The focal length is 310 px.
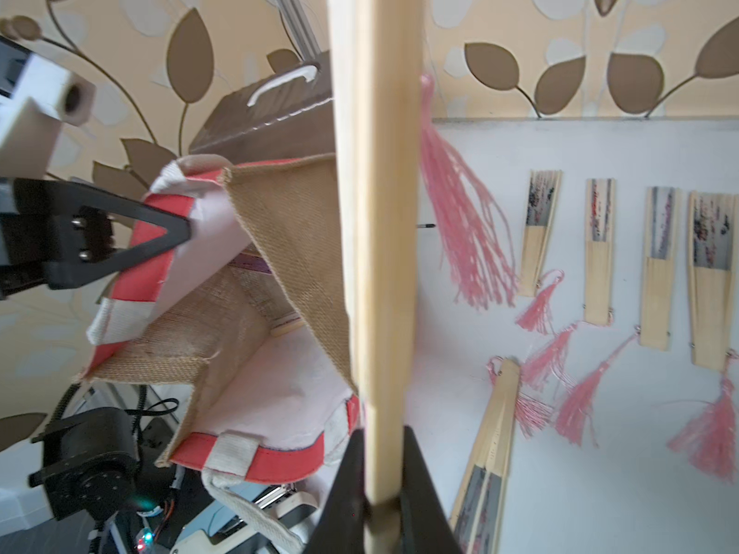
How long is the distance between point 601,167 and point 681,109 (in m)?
0.15

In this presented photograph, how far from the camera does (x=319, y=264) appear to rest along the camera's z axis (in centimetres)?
23.4

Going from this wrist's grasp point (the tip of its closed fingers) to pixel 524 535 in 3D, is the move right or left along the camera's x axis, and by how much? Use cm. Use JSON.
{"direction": "right", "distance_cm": 13.2}

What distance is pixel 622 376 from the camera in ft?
0.99

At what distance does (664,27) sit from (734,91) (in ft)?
0.43

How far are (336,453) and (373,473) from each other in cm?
21.6

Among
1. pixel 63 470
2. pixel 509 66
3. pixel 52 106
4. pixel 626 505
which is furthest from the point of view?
pixel 509 66

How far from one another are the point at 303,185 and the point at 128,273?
0.15 metres

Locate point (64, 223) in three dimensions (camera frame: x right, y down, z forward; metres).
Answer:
(-0.201, -0.033, 0.207)

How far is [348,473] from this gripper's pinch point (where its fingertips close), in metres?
0.02

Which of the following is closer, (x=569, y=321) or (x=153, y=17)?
(x=569, y=321)

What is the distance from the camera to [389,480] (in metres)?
0.07

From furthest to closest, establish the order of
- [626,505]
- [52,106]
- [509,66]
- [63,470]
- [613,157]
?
[509,66] → [613,157] → [63,470] → [626,505] → [52,106]

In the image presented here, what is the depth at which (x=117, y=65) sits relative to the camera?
50.5 centimetres

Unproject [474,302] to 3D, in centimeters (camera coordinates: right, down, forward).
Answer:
(13.8, 3.0, 40.6)

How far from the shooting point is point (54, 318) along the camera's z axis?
1.773 ft

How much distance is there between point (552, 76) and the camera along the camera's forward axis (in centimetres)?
50.4

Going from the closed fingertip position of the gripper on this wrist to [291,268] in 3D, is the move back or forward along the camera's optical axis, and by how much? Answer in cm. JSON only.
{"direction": "forward", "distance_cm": 12.0}

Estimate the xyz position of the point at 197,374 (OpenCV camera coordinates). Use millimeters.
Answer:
(-157, 83, 288)

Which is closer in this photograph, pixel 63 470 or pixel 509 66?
pixel 63 470

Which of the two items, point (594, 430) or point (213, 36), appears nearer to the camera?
point (594, 430)

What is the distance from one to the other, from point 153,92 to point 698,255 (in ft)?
2.70

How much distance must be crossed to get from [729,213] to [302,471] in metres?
0.53

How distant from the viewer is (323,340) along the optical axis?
0.22 meters

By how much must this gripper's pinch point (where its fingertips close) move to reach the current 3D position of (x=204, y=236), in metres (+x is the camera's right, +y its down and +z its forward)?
(-0.137, -0.081, 0.161)

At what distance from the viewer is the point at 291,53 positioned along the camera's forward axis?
0.72 meters

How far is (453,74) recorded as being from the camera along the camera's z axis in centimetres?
59.0
